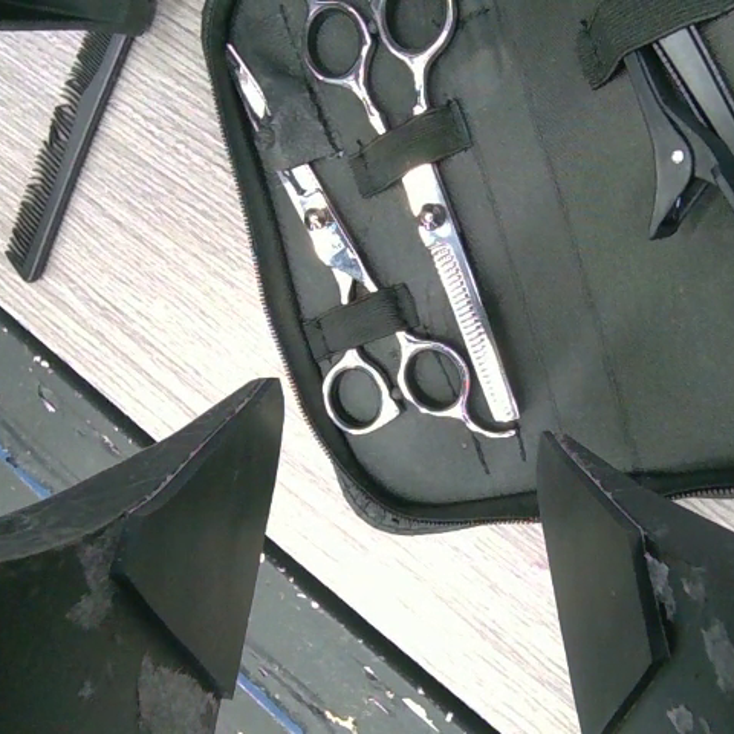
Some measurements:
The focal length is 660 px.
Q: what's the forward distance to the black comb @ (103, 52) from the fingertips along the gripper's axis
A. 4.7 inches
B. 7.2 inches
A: B.
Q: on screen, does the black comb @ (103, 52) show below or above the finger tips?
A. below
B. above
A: B.
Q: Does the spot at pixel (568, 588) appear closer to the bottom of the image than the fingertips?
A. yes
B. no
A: A.
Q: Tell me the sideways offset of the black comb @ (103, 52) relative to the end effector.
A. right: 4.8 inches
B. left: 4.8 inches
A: B.
